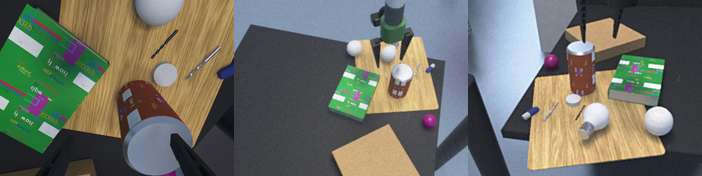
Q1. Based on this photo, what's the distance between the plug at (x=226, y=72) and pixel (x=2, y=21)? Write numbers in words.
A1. Thirty-three centimetres.

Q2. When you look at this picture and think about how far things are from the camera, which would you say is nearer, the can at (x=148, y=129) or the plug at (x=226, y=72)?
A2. The can.

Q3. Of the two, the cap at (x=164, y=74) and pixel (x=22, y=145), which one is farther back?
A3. Pixel (x=22, y=145).

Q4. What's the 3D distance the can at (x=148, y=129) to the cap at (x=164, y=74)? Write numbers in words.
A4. Twelve centimetres.

